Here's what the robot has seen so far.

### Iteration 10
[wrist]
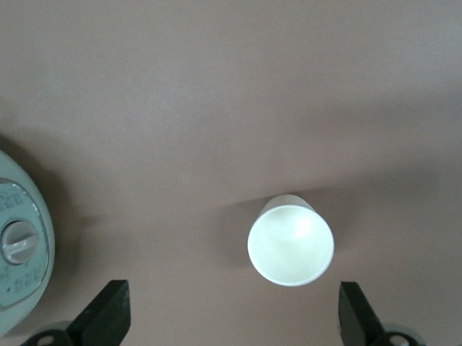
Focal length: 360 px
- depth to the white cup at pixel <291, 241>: 388 millimetres
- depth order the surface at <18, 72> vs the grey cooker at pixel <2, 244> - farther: the surface at <18, 72>

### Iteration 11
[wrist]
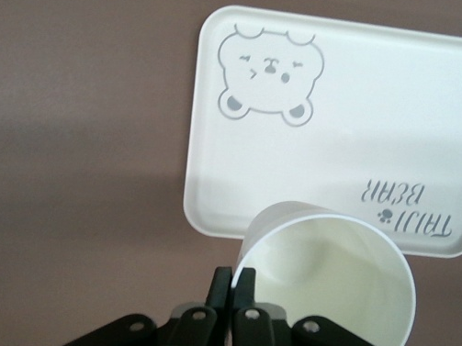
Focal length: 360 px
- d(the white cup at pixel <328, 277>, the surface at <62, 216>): 277 millimetres
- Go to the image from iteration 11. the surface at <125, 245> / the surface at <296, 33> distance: 272 millimetres
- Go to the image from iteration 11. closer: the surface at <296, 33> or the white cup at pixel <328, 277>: the white cup at pixel <328, 277>
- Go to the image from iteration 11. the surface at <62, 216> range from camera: 371 millimetres
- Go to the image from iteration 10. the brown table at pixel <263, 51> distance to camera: 370 millimetres
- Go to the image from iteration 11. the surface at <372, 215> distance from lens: 361 millimetres
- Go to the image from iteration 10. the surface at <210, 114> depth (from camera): 389 millimetres
